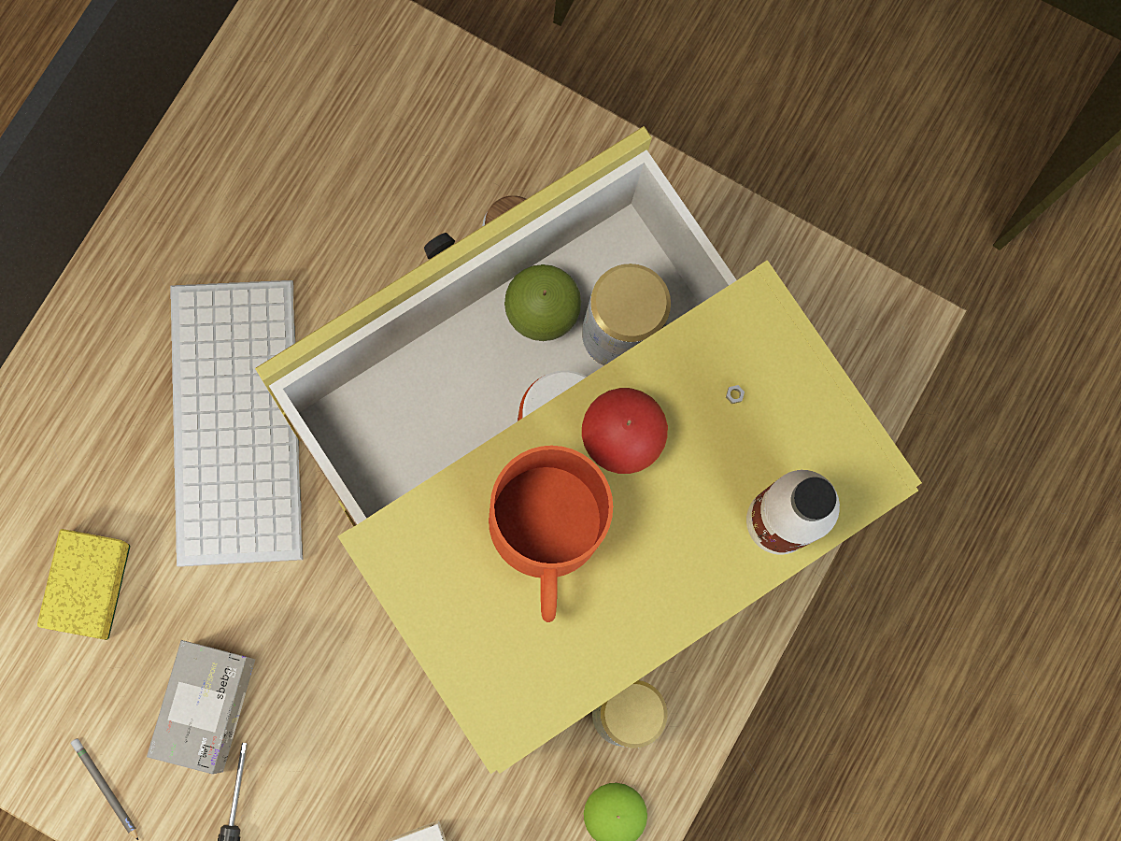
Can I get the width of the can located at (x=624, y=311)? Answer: My estimate is 0.2 feet.
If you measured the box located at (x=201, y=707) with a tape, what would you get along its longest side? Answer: It measures roughly 0.4 feet.
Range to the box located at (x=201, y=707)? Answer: Estimated at 5.6 feet.
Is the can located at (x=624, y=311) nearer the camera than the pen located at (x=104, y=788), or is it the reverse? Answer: Should be the can.
